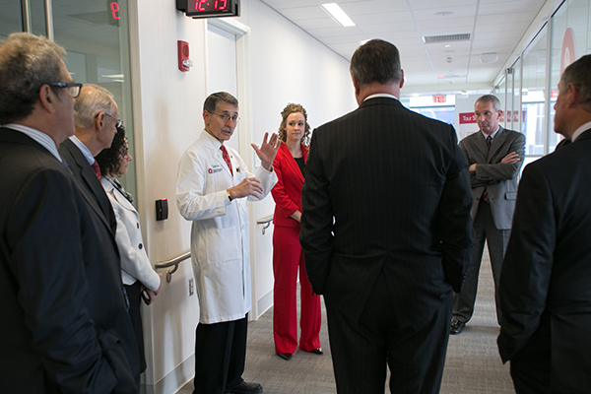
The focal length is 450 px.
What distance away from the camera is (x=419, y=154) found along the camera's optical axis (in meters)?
1.56

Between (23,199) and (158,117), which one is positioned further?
(158,117)

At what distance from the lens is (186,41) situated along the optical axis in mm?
3057

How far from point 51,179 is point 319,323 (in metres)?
2.73

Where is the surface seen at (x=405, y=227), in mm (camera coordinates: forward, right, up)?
(1577, 387, -106)

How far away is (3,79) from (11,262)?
0.44m

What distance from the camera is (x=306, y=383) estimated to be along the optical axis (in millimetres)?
3004

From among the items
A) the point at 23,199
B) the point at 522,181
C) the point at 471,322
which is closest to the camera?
the point at 23,199

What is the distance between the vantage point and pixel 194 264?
2.65 meters

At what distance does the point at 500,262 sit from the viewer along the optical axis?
3.53m

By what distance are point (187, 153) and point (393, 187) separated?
1.41m

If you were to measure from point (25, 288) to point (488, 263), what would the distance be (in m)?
6.55

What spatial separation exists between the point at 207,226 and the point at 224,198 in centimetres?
21

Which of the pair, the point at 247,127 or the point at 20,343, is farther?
the point at 247,127

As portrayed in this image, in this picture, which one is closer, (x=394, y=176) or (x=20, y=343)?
(x=20, y=343)

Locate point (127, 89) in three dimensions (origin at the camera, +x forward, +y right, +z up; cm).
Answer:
(257, -97, 62)

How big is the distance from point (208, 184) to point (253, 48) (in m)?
2.19

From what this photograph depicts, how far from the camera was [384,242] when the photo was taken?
1581mm

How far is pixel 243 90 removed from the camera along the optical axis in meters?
4.15

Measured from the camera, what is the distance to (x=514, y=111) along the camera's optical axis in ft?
27.4

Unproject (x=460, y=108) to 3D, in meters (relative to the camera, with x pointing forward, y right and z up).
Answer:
(10.39, 3.83, 2.05)

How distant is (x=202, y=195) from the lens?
2.56 meters

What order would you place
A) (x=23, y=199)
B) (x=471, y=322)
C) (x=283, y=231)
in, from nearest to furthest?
(x=23, y=199) < (x=283, y=231) < (x=471, y=322)
